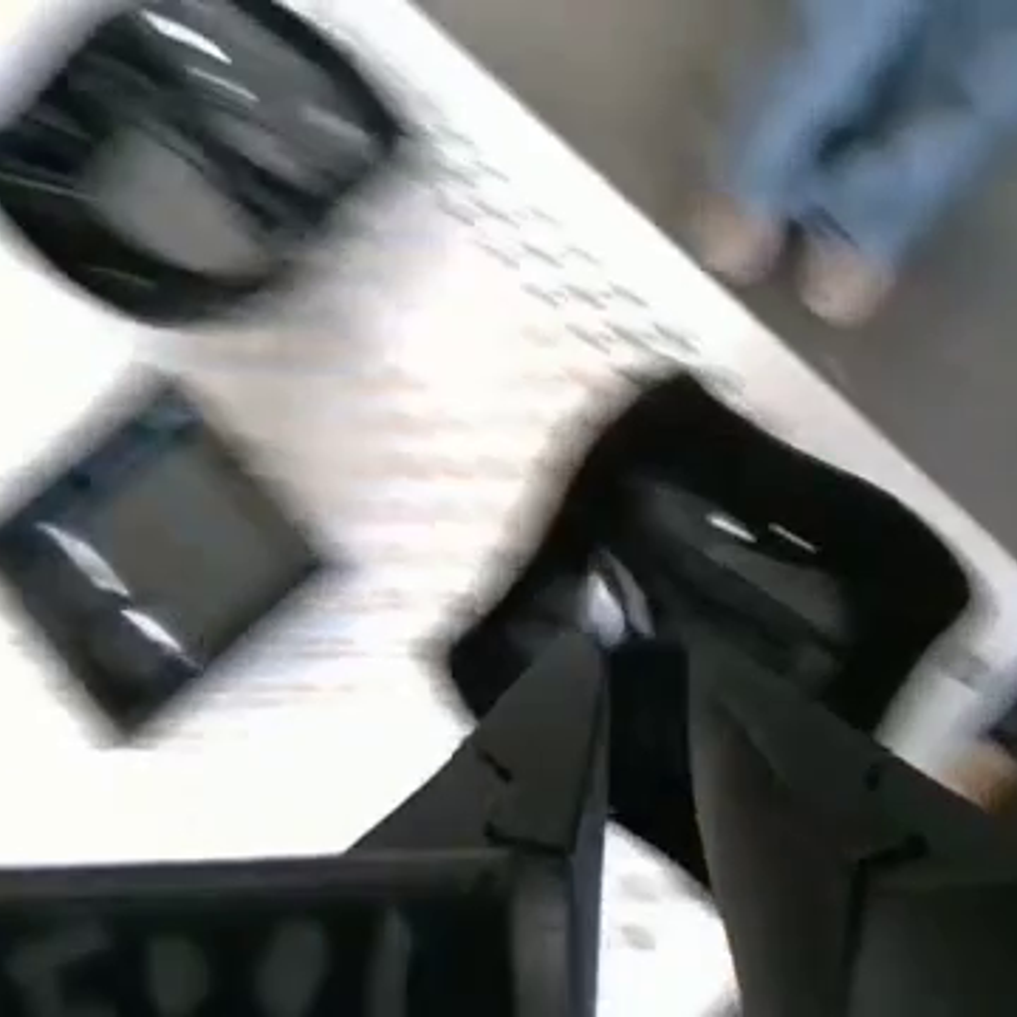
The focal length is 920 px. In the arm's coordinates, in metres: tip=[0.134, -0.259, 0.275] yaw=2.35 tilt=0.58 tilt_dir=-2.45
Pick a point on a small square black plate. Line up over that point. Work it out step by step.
Small square black plate: pixel (153, 552)
Going straight down, the gripper lands at: (591, 703)
Gap right in the image ~ -0.104 m
Gap up in the image ~ 0.034 m
Image right, in the arm's axes = (cos(yaw), sin(yaw)) = (cos(2.35), sin(2.35)) = (-0.703, 0.711)
Image up, in the arm's axes = (-sin(yaw), cos(yaw)) = (-0.711, -0.703)
Move = gap right * image right + gap up * image up = -0.104 * (-0.703, 0.711) + 0.034 * (-0.711, -0.703) = (0.049, -0.098) m
Target = tip + move = (0.134, -0.259) + (0.049, -0.098) = (0.183, -0.357) m
Distance to move = sqrt(0.049**2 + (-0.098)**2) = 0.110 m
Lined up before moving (within 0.02 m)? 0.110 >= 0.02, so no
